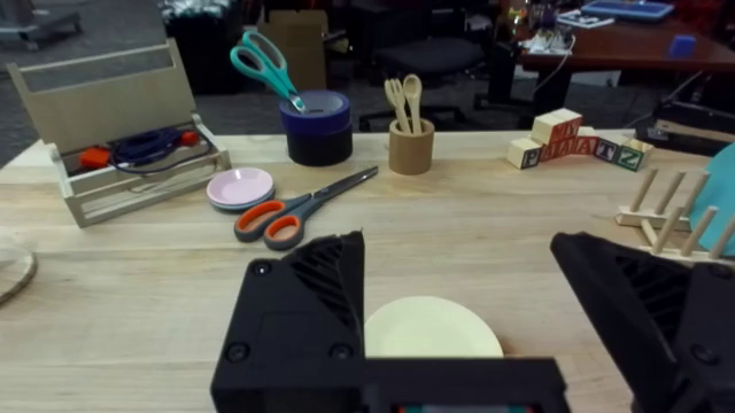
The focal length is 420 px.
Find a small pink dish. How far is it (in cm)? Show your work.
Position in the image: (241, 185)
Edges: (208, 186), (272, 186)
Size in pixels = 272 - 208 = 64 px
Real size ~ 7.9 cm
Distance = focal length * real size / size in pixels = 420 * 7.9 / 64 = 51.8 cm
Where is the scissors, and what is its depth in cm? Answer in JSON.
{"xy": [273, 218], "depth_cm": 46.8}
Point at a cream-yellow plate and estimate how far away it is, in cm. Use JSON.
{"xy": [419, 326], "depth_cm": 35.7}
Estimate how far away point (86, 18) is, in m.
5.04
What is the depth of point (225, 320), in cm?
36.7
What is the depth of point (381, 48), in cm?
216.1
